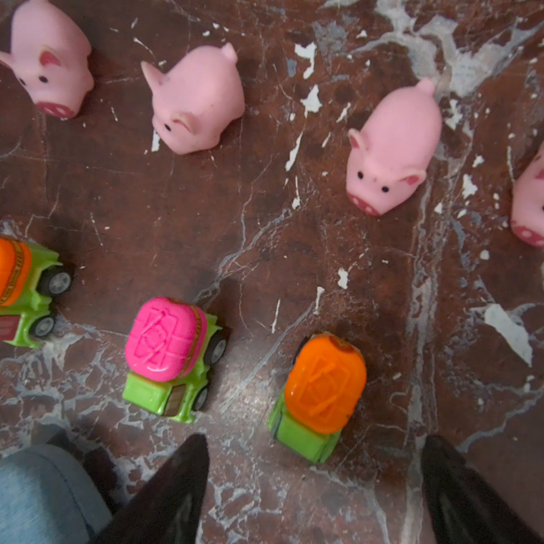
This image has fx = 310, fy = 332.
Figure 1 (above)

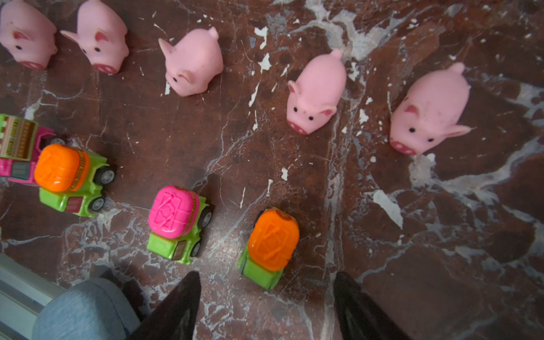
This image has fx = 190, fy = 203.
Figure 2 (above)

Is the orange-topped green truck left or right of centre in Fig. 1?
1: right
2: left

2

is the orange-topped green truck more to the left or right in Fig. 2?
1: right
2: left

2

